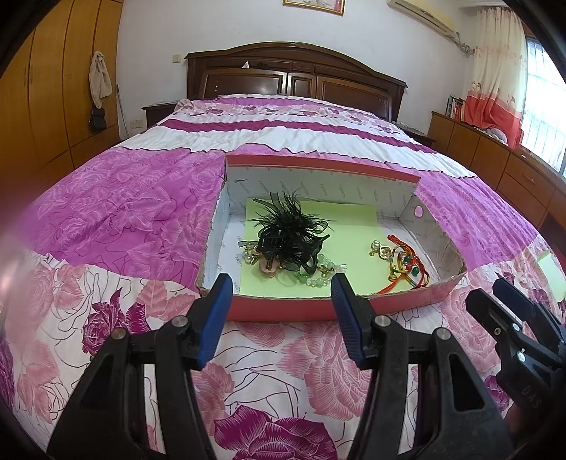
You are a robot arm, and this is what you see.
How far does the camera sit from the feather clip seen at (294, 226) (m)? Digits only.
0.211
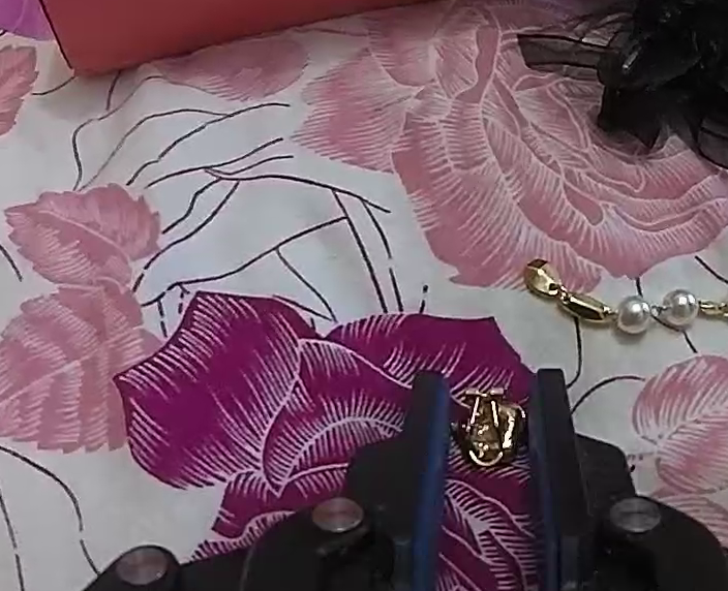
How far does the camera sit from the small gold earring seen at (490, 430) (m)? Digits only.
0.110
